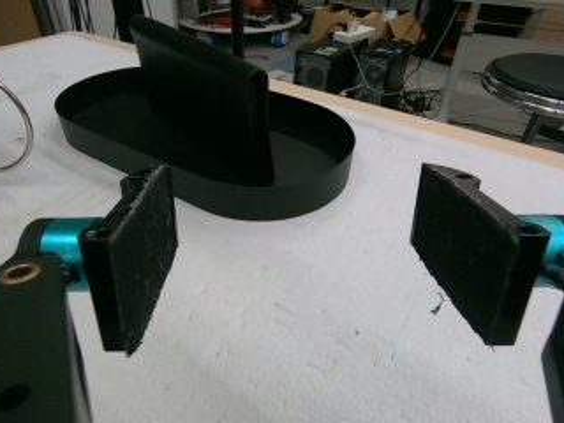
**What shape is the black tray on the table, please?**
The black tray is a long oval with rounded ends.

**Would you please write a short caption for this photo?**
Open robot gripper facing a black tray

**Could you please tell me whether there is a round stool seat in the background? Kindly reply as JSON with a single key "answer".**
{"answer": "yes"}

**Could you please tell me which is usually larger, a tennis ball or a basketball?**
A basketball is larger than a tennis ball.

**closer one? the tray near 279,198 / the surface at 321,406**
surface at 321,406

